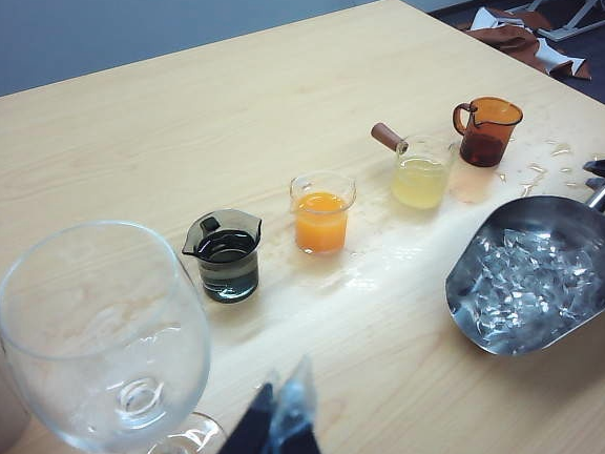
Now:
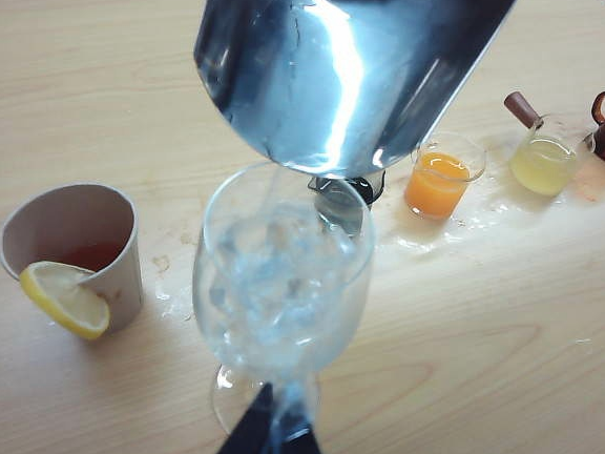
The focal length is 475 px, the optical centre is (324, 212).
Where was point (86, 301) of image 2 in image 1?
out of view
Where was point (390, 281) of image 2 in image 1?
[291, 325]
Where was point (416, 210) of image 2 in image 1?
[308, 251]
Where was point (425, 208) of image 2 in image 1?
[316, 246]
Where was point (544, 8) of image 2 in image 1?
[400, 47]
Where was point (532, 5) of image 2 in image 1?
[388, 47]
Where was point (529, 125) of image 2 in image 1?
[395, 149]
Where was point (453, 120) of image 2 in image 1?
[332, 160]
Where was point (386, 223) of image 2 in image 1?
[283, 270]
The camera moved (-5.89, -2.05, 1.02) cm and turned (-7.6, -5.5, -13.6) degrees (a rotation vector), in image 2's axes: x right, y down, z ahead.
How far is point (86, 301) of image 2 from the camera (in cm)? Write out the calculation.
In image 1: out of view, so can't triangulate
Estimated depth ≈ 26.8 cm
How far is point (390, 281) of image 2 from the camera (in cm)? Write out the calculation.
In image 1: (291, 325)
Lens distortion: small
Corrected for the turn = (291, 325) rotated by (7.6, 5.5, 13.6) degrees = (319, 255)
Parallax in x = 319 - 390 = -71 px
Pixels from centre = 319 - 324 = -5 px
Depth = (focal length · move right - pixels from centre · move ahead) / parallax = (475 · (-5.89) - (-5) · 1.02) / (-71) = (-2797.75 - (-5.1)) / (-71) = -2792.65 / (-71) = 39.3 cm
